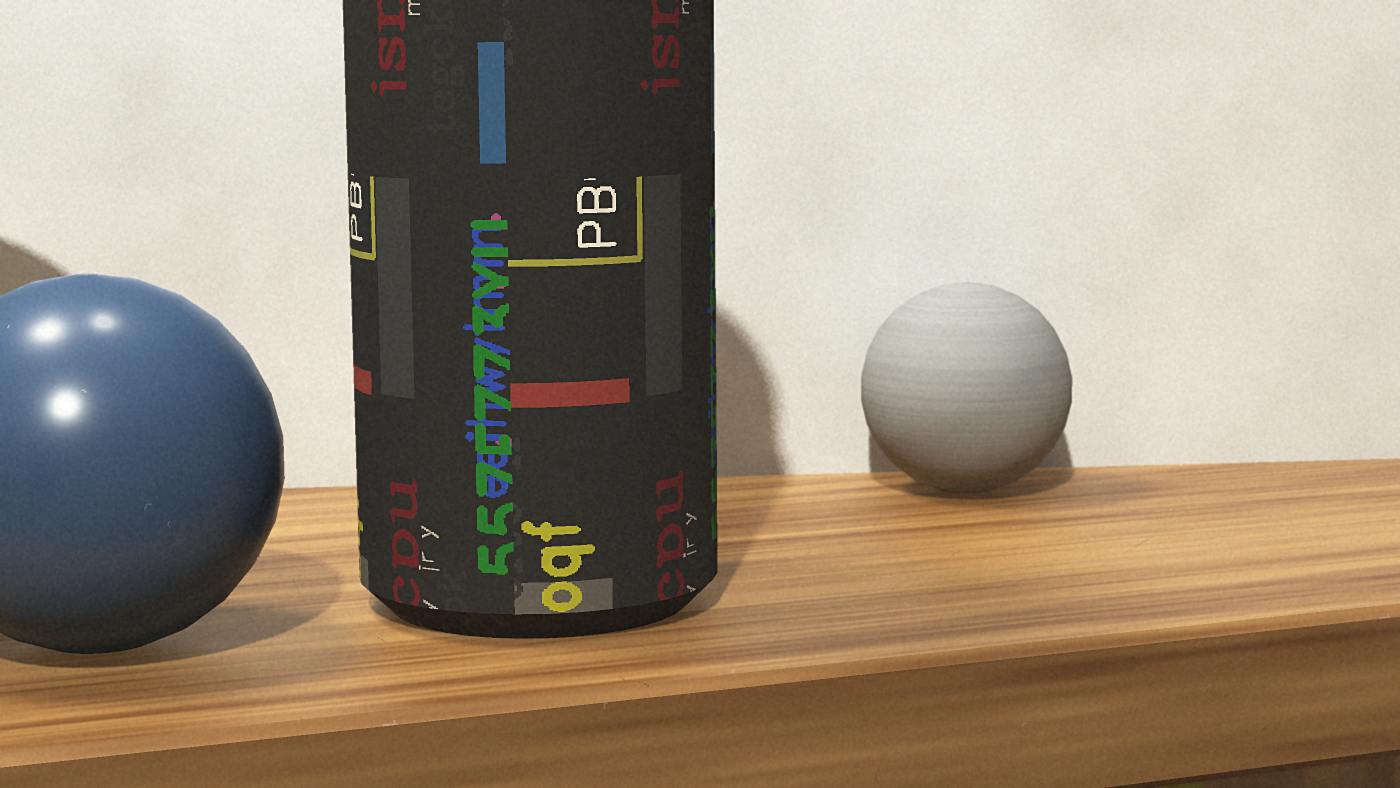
[request] What depth would a depth sensor at the camera report for the ball at x=966, y=387?
[A] 21.1 inches [B] 35.0 inches
[reply] A
[request] Looking at this photo, what's the depth of the spot at x=113, y=210?
[A] 22.1 inches [B] 8.0 inches [C] 13.3 inches
[reply] A
[request] The spot at x=1210, y=602 or the spot at x=724, y=280: which one is farther away from the camera?
[A] the spot at x=1210, y=602 [B] the spot at x=724, y=280
[reply] B
[request] Distance of the spot at x=1344, y=510 from the lens?
[A] 21.2 inches [B] 8.0 inches [C] 13.0 inches [D] 4.9 inches
[reply] A
